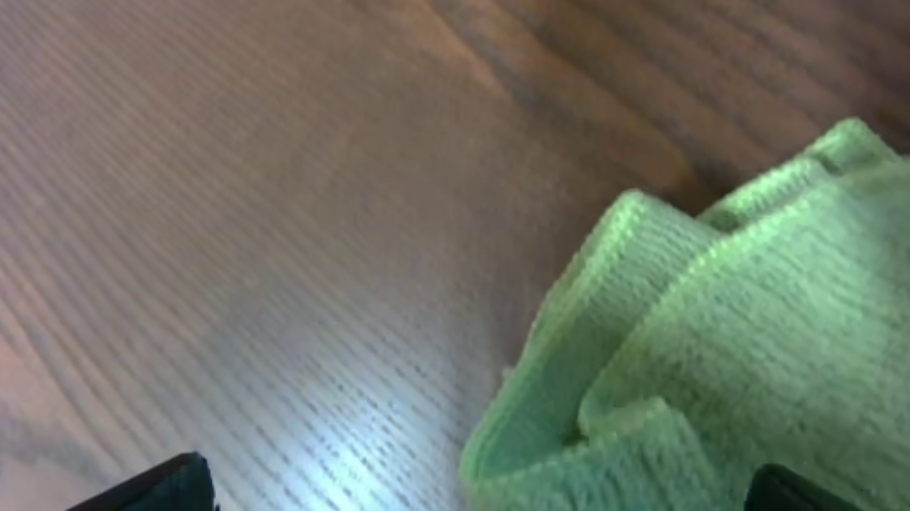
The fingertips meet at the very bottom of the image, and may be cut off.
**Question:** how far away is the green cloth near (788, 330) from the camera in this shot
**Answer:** 115 mm

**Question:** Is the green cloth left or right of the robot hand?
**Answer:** Right

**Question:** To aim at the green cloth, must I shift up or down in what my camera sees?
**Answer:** Up

